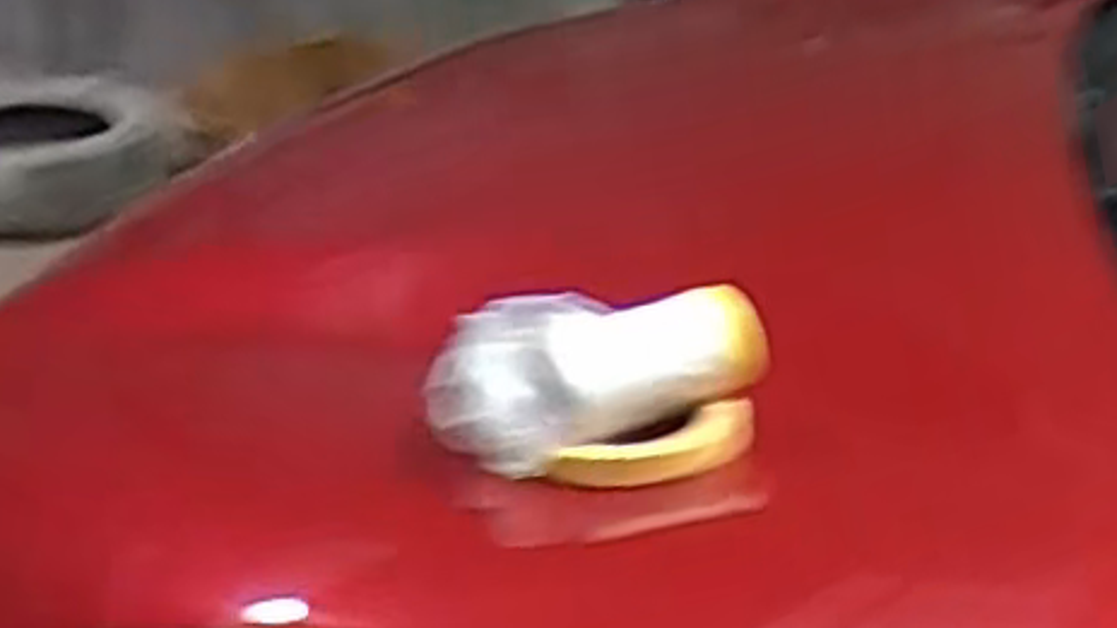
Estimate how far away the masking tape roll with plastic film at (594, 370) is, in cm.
69.6
